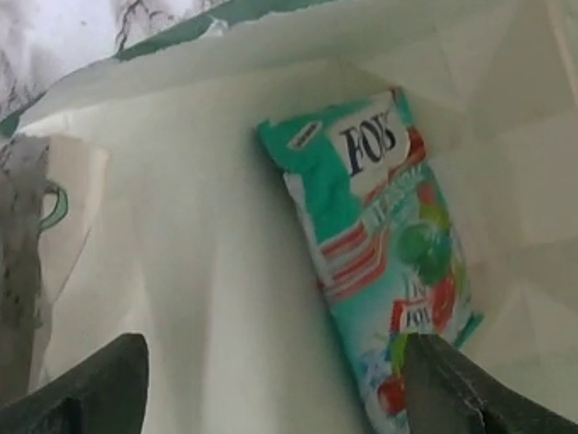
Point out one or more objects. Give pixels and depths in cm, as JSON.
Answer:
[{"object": "paper bag", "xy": [558, 192], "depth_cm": 33.2}, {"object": "green packet", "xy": [375, 268], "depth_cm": 27.2}]

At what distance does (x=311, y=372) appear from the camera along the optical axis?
0.887 feet

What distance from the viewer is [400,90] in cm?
35.0

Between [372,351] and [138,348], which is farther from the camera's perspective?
[372,351]

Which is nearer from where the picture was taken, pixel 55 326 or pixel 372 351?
pixel 55 326

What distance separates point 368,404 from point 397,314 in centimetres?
4.0

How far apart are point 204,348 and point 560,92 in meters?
0.22

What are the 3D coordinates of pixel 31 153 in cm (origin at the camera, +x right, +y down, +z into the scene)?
(-7.2, -1.8, 19.0)

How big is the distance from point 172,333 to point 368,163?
125 millimetres

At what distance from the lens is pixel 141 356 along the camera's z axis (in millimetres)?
141

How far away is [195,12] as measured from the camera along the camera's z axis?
0.27 meters

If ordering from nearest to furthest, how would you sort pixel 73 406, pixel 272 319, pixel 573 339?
pixel 73 406
pixel 272 319
pixel 573 339

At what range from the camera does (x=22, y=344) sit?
0.17m

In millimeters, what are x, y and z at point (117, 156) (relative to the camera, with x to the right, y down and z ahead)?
(-53, -18, 209)

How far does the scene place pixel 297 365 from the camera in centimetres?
26.4

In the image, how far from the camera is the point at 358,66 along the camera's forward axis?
0.35 metres

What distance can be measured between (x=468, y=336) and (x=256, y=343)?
0.15m

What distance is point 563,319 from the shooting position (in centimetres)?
33.8
